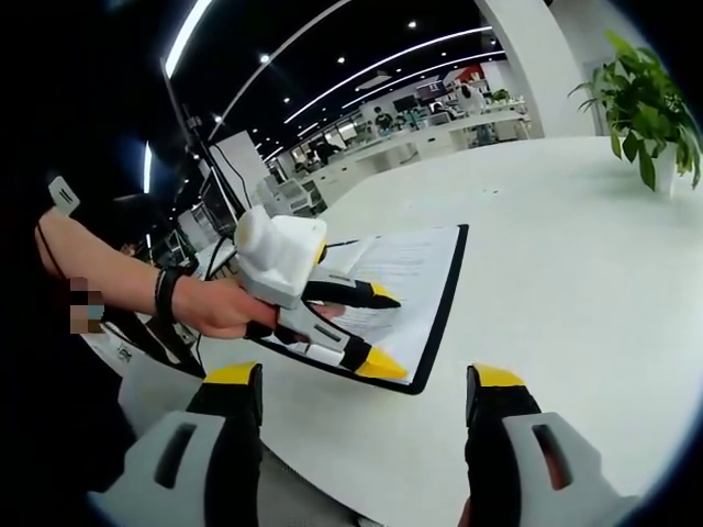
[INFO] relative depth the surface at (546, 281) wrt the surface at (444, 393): 3.1 centimeters
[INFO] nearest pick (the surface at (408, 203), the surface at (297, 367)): the surface at (297, 367)
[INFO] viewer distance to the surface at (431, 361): 22.0 centimeters
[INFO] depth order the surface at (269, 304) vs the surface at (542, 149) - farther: the surface at (542, 149)
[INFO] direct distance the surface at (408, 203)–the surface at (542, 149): 57.0 centimeters
